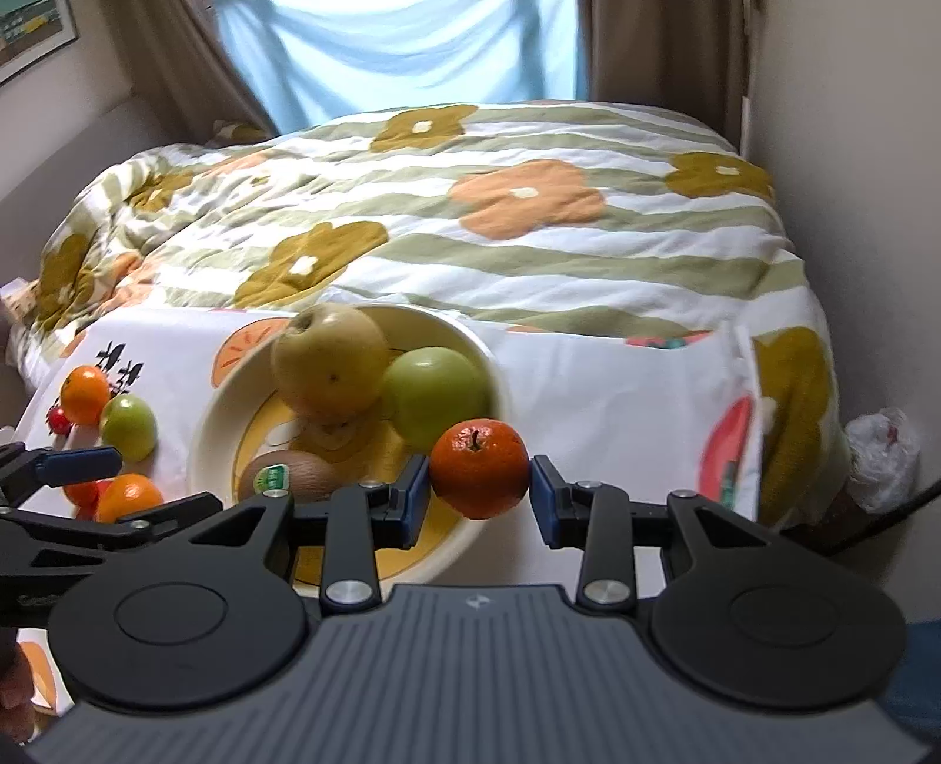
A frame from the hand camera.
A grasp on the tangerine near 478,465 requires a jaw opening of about 0.030 m.
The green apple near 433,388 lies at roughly 0.218 m from the camera.
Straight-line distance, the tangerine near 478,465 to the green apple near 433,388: 0.097 m.
